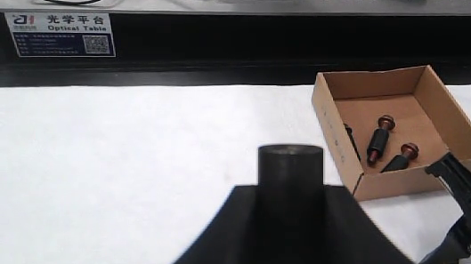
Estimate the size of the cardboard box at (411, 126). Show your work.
Real size ≈ 15.7 cm
Edge pixels: (325, 138), (468, 119)
Apparent size = √((468 − 325)² + (138 − 119)²) = 144 px
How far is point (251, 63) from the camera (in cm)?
62.6
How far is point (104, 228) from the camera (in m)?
0.40
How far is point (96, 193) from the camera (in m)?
0.42
